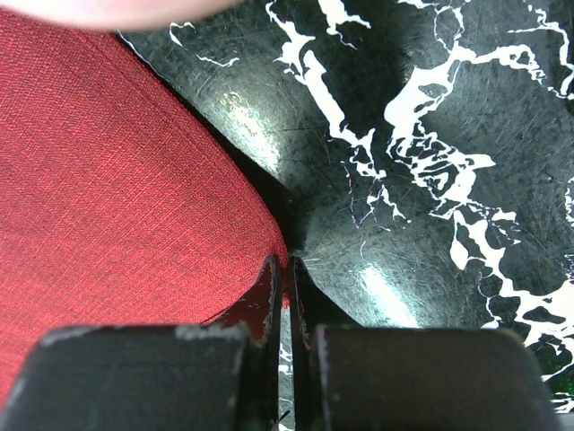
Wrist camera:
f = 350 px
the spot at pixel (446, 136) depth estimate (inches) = 4.5
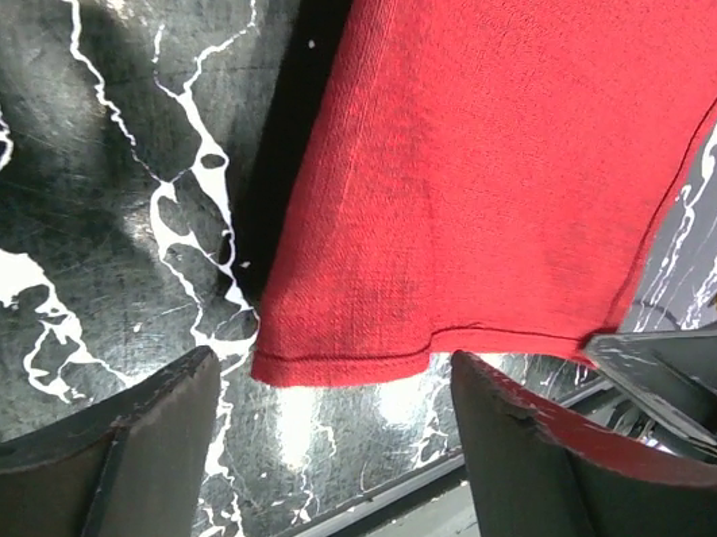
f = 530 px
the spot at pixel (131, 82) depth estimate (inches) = 5.1
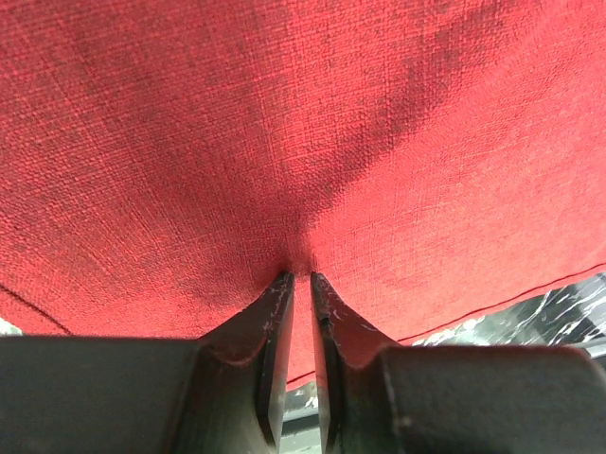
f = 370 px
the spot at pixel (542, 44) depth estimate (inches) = 4.5
